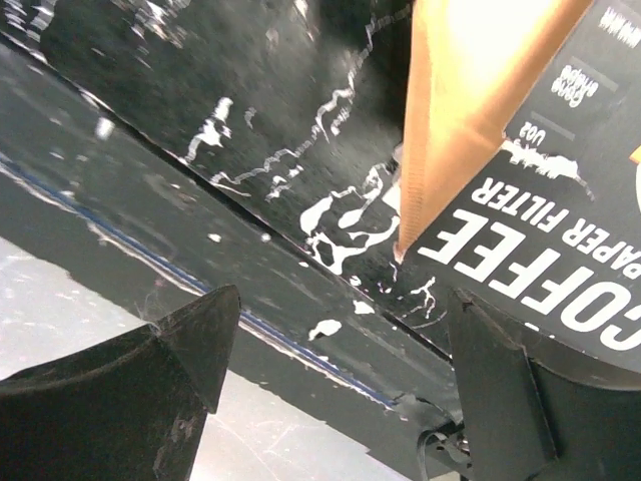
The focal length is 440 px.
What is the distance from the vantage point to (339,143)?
204mm

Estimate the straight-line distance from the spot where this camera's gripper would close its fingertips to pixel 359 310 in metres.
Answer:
0.123

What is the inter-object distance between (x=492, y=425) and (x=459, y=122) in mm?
94

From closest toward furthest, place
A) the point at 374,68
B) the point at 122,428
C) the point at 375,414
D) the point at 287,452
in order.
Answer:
the point at 122,428, the point at 374,68, the point at 375,414, the point at 287,452

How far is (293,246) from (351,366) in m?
0.105

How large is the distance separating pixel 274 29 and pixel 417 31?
70mm

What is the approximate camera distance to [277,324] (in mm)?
288

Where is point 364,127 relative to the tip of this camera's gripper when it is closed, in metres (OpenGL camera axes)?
(0.013, 0.070, -0.048)

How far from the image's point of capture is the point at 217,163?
0.731ft

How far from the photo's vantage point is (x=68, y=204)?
0.258 m

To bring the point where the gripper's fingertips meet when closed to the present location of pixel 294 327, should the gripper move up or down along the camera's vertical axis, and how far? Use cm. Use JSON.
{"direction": "down", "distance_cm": 3.7}

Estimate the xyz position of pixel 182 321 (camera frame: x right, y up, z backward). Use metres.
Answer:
(-0.034, -0.020, -0.111)

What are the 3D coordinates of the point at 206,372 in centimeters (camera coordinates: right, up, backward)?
(-3.1, -3.6, -12.3)

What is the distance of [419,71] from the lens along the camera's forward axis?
0.460 ft

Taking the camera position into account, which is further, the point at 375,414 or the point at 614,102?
the point at 375,414

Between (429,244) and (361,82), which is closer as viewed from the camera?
(429,244)

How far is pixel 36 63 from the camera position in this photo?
0.211 meters

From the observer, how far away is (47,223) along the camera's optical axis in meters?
0.267

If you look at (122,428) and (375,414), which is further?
(375,414)

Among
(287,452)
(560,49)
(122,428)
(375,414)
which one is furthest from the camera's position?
(287,452)

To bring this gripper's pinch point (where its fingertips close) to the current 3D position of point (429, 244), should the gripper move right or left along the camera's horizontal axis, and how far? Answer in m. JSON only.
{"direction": "right", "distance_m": 0.034}

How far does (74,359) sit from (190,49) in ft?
0.482

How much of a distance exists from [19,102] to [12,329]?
7.55 inches

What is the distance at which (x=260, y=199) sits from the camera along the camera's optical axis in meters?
0.230

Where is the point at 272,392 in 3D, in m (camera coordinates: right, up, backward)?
(-0.035, -0.114, -0.329)

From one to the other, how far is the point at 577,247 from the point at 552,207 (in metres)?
0.021

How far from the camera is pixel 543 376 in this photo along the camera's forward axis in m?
0.069
